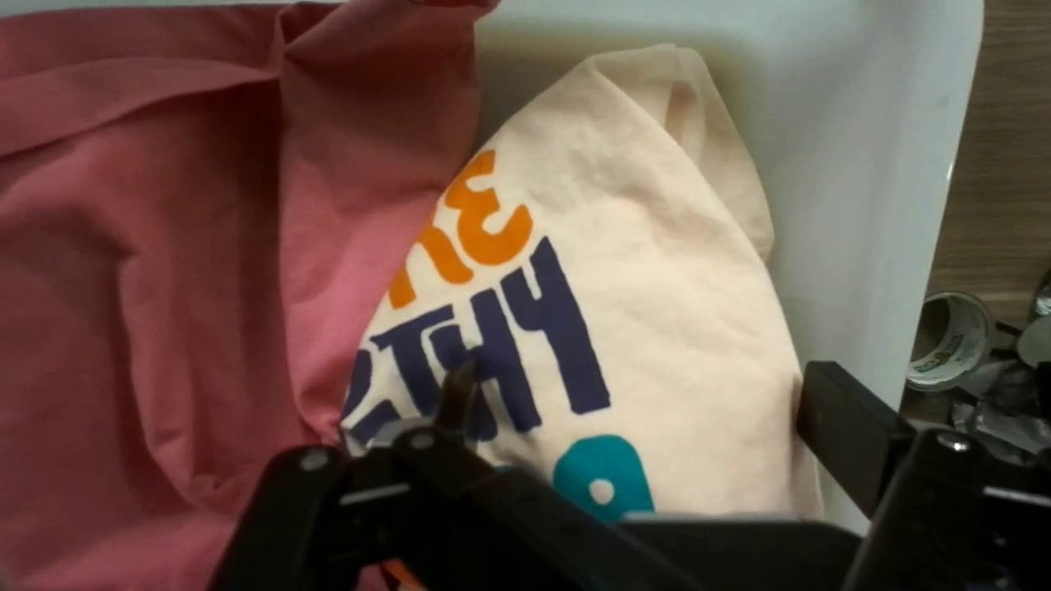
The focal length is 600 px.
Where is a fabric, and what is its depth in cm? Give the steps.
Location: (581, 277)
Opposite edges: (364, 339), (767, 275)
Span in the image = √((767 - 364)² + (339 - 275)²) = 408 px
Actual span ≈ 11.7 cm
Depth = focal length · actual span / span in the image = 600 · 11.7 / 408 = 17.2 cm
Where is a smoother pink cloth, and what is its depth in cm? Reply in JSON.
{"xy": [235, 140], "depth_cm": 20.7}
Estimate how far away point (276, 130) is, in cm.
21.5
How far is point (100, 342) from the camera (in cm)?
18.7
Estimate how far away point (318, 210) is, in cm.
21.1
